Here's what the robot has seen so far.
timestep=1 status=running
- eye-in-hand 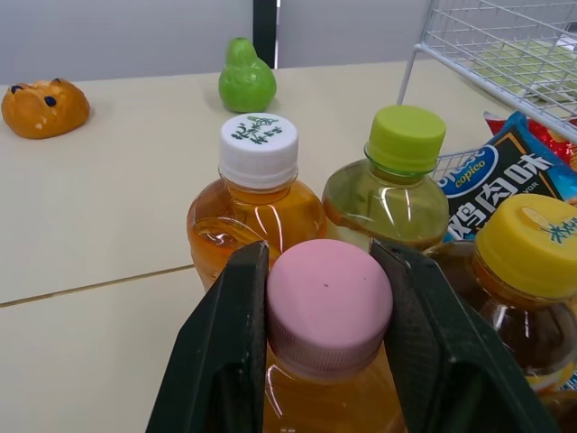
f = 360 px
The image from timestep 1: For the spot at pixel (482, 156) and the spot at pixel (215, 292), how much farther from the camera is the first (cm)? 18.4
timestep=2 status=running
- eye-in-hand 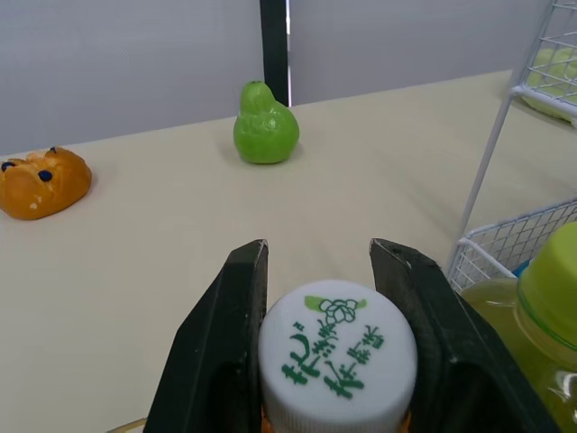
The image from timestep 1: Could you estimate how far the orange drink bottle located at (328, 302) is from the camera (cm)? 7.9
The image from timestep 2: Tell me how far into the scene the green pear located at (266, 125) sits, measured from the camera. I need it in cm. 38.2
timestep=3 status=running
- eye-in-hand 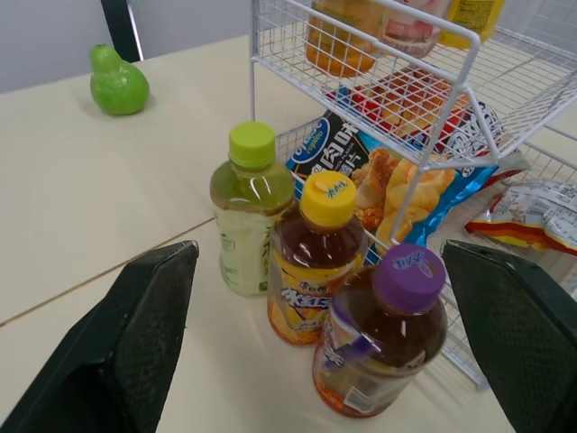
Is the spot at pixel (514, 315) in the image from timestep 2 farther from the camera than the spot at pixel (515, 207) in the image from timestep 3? no
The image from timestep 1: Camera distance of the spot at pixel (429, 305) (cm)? 6.6
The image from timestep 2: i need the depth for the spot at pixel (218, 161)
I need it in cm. 42.0
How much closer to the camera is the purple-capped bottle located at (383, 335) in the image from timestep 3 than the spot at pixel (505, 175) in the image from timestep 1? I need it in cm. 6.0
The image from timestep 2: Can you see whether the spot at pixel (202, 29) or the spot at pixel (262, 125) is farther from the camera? spot at pixel (202, 29)
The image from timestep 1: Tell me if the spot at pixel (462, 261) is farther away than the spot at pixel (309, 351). yes
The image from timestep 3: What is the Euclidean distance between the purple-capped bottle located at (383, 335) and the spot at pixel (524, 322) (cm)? 11.3
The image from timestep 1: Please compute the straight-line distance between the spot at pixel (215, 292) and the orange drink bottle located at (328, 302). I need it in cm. 2.5
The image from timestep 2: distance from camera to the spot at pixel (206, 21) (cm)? 56.1
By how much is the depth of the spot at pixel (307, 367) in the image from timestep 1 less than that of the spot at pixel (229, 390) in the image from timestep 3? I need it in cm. 18.5
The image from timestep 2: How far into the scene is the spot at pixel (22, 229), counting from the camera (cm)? 33.1
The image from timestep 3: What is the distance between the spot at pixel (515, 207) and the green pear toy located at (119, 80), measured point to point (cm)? 49.6
